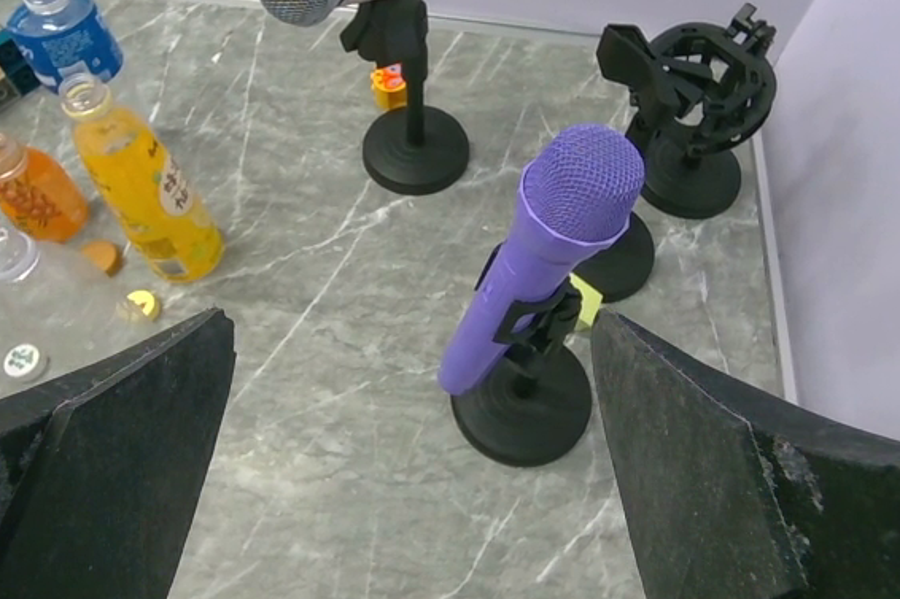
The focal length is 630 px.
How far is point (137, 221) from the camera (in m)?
0.48
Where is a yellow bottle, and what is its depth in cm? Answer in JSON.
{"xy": [161, 213], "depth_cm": 48.6}
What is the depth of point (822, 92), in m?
0.60
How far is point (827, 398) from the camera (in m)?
0.53
